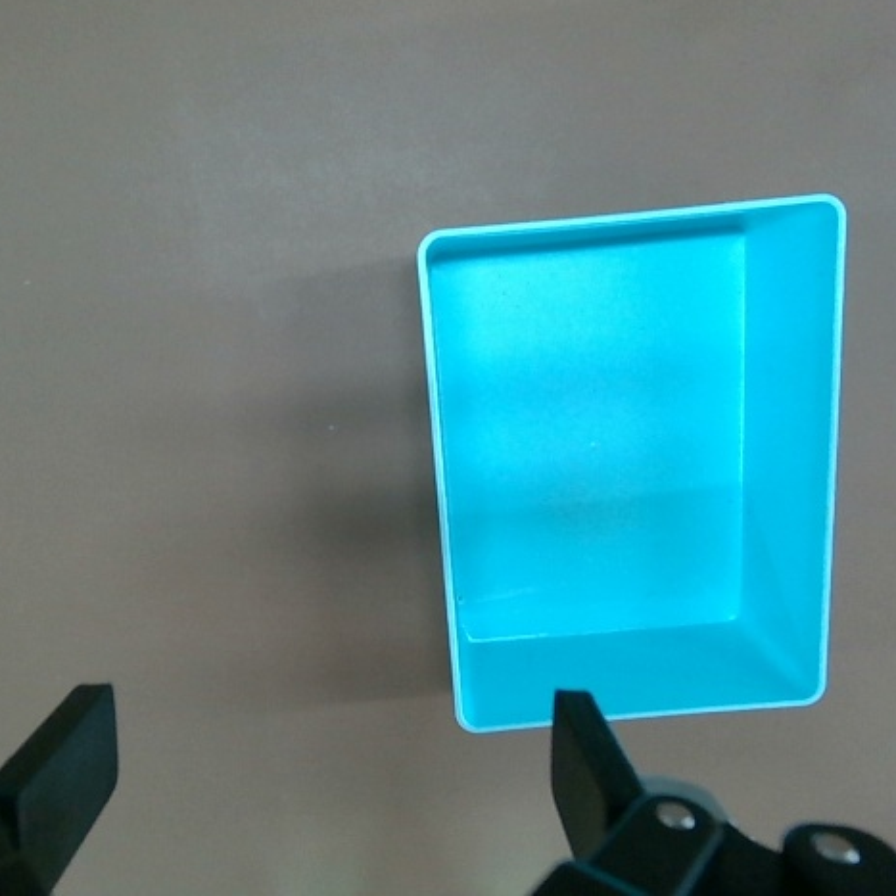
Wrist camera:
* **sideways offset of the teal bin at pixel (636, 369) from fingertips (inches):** right by 7
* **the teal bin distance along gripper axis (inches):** 15
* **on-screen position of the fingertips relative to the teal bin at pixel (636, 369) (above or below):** below
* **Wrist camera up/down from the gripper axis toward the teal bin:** up
